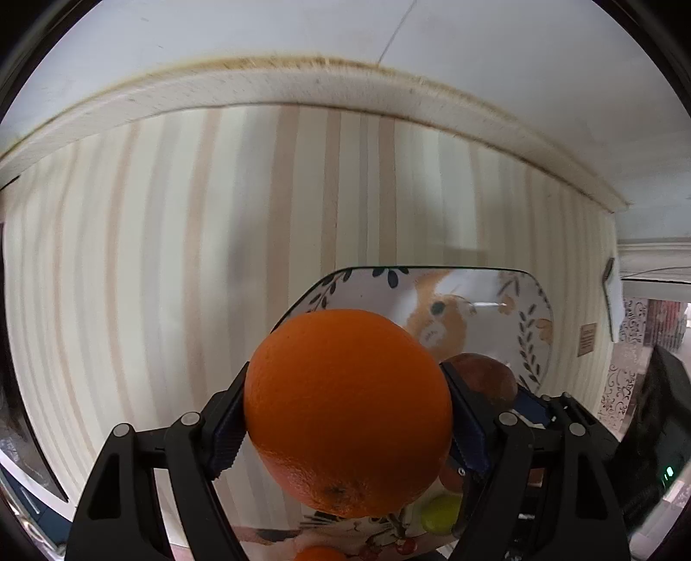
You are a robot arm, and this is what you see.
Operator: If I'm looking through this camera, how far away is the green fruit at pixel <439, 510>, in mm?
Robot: 212 millimetres
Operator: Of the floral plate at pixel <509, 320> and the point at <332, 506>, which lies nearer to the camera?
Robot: the point at <332, 506>
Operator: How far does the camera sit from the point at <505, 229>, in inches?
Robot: 8.5 inches
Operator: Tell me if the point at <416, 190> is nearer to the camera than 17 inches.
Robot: yes
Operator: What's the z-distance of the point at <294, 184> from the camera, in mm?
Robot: 168 millimetres
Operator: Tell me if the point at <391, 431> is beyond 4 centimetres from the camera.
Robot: yes
